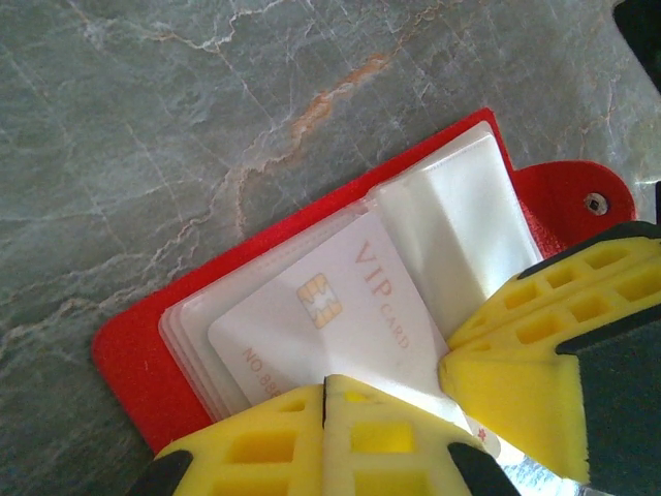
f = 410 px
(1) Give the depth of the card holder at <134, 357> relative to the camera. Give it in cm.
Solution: Approx. 7.7cm
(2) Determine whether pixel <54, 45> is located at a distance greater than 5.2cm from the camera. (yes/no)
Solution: Yes
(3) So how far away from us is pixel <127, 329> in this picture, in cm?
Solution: Approx. 7.8cm
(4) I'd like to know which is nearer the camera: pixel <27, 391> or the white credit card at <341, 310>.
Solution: Pixel <27, 391>
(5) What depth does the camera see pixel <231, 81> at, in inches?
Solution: Approx. 4.0in
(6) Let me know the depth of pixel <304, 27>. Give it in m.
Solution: Approx. 0.118m
